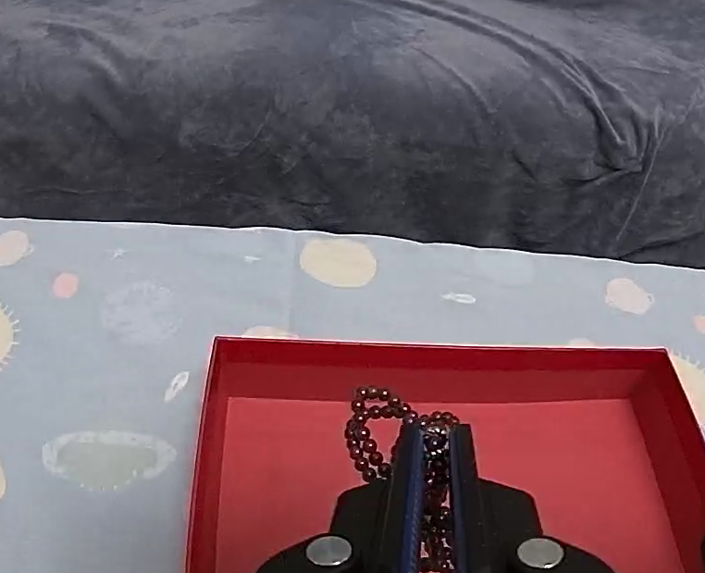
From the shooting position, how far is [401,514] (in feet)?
0.283

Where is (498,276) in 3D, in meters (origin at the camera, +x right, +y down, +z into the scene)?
(0.099, -0.007, 0.379)

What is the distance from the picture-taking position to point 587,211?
2.750 ft

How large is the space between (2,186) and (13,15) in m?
0.290

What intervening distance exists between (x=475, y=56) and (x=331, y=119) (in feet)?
0.740

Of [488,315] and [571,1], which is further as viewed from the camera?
[571,1]

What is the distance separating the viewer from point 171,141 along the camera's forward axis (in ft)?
2.392

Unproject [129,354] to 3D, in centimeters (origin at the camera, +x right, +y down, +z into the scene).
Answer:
(-12.8, 3.8, 30.8)

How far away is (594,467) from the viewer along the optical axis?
276 millimetres

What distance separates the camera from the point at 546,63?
0.763 meters

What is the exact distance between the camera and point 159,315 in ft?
1.081

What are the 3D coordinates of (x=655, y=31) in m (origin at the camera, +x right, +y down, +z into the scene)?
(0.569, -0.503, 0.908)

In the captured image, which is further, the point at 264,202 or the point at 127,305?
the point at 264,202

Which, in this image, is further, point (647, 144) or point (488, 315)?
point (647, 144)

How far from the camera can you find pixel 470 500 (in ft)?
0.293

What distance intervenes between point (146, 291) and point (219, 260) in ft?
0.171

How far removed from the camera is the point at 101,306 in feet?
1.082

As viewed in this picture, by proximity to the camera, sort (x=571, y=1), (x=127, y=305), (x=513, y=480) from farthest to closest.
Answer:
1. (x=571, y=1)
2. (x=127, y=305)
3. (x=513, y=480)

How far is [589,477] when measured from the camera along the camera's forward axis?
27.2 cm

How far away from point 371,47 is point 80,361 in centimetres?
59.8

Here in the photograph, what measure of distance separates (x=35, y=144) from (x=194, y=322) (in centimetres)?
57.6

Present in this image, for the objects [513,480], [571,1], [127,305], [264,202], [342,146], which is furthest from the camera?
[571,1]

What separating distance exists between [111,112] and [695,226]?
933mm
